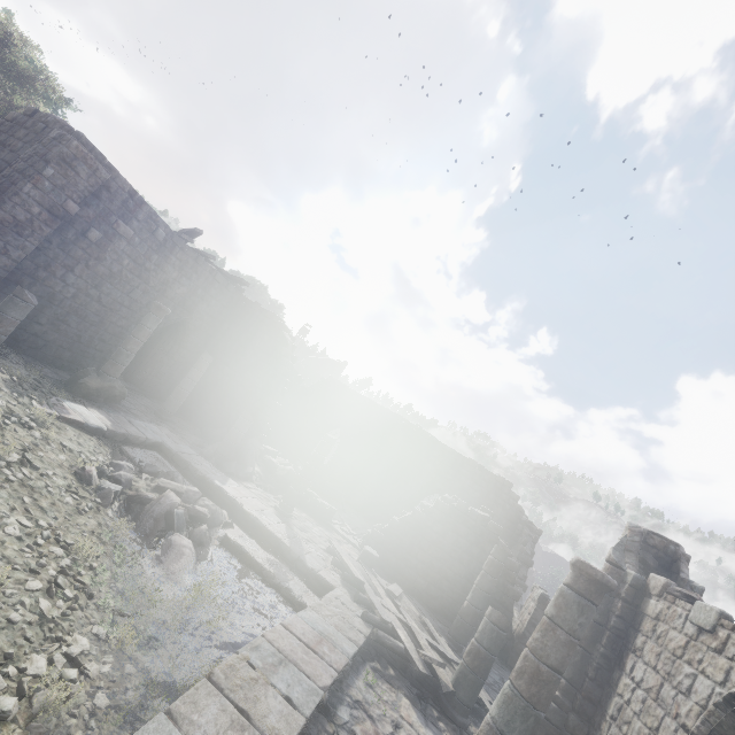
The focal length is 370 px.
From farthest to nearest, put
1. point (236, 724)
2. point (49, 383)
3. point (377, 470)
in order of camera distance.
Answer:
point (377, 470)
point (49, 383)
point (236, 724)

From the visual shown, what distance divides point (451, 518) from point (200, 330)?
49.3 ft

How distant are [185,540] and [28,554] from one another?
3032mm

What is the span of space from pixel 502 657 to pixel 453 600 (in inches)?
91.1

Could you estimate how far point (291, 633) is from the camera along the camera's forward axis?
6219 mm

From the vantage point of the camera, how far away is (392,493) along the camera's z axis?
81.2ft

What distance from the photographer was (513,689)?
5.01 meters

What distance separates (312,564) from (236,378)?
450 inches

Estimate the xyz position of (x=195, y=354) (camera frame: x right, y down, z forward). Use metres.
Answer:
(-9.08, -0.70, 19.44)

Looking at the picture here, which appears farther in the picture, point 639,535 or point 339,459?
point 339,459

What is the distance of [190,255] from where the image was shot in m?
16.5

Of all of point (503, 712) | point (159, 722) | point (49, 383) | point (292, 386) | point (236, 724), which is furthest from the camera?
point (292, 386)

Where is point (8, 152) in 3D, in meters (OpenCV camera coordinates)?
(-11.61, -6.97, 11.89)

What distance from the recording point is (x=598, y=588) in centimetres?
517

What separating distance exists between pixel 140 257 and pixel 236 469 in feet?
30.3

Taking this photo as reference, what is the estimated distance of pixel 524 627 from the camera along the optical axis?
12.9 meters

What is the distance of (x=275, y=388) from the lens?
1825 cm

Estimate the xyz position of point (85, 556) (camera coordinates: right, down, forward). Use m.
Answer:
(-4.19, 2.81, 5.46)

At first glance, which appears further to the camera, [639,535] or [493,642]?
[639,535]

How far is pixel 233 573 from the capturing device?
26.7 ft

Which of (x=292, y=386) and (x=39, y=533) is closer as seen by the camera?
(x=39, y=533)

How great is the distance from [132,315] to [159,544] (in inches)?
456

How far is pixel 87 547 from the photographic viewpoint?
5469mm
